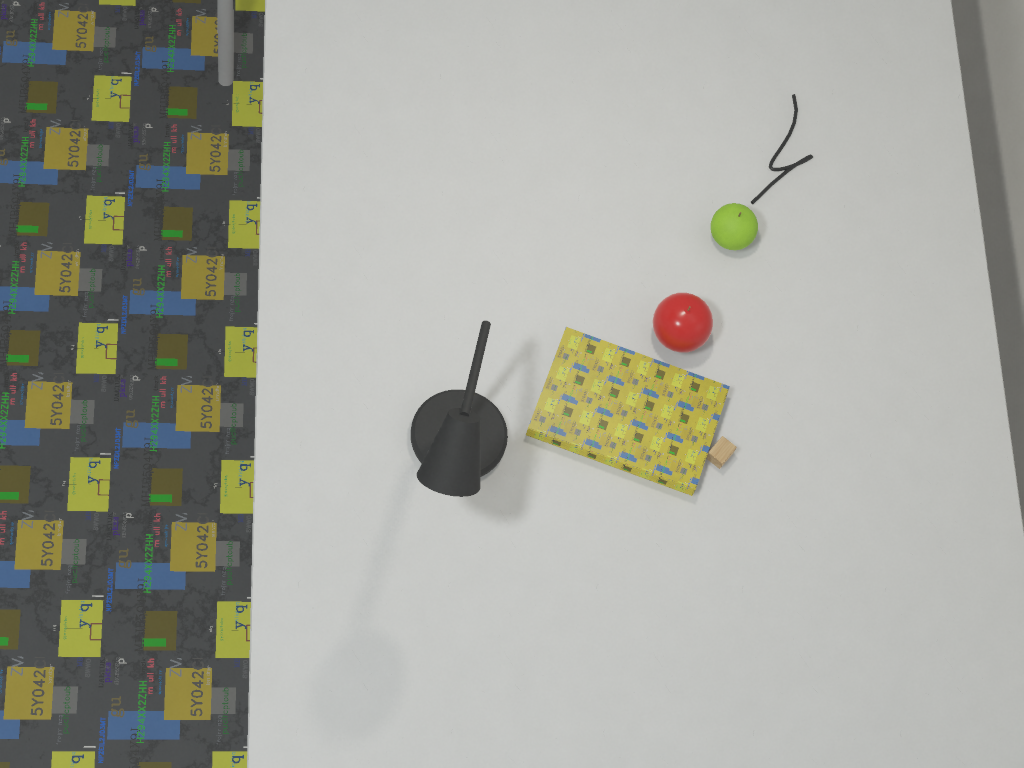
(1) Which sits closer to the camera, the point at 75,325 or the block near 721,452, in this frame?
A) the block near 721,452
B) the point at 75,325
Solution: A)
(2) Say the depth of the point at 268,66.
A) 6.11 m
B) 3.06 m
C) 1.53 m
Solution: B)
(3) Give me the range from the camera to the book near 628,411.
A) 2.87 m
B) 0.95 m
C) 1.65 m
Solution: A)
